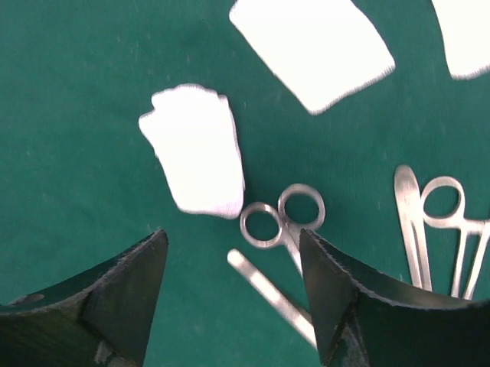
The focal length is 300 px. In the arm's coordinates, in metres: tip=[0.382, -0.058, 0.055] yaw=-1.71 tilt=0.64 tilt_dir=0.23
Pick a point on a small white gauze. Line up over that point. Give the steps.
Small white gauze: pixel (189, 131)
Where the gripper would land: (252, 210)
Error right in the picture: about -0.039 m
Error up in the picture: about 0.047 m
Picture right, in the arm's axes = (cos(yaw), sin(yaw)) = (cos(-1.71), sin(-1.71)) = (-0.139, -0.990)
Picture up, in the arm's axes = (-sin(yaw), cos(yaw)) = (0.990, -0.139)
Move = error right * picture right + error up * picture up = -0.039 * (-0.139, -0.990) + 0.047 * (0.990, -0.139) = (0.052, 0.032) m
New position = tip + move = (0.382, -0.058) + (0.052, 0.032) = (0.434, -0.026) m
Length of the move = sqrt(0.052^2 + 0.032^2) = 0.061 m
Already lined up (within 0.02 m)? 0.061 >= 0.02, so no
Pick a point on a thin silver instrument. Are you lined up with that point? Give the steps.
Thin silver instrument: pixel (288, 233)
Where the gripper would land: (252, 210)
Error right in the picture: about 0.023 m
Error up in the picture: about -0.013 m
Picture right, in the arm's axes = (cos(yaw), sin(yaw)) = (cos(-1.71), sin(-1.71)) = (-0.139, -0.990)
Picture up, in the arm's axes = (-sin(yaw), cos(yaw)) = (0.990, -0.139)
Move = error right * picture right + error up * picture up = 0.023 * (-0.139, -0.990) + (-0.013) * (0.990, -0.139) = (-0.016, -0.021) m
New position = tip + move = (0.382, -0.058) + (-0.016, -0.021) = (0.366, -0.079) m
Length of the move = sqrt((-0.016)^2 + (-0.021)^2) = 0.026 m
Lined up (within 0.02 m)? 0.026 >= 0.02, so no
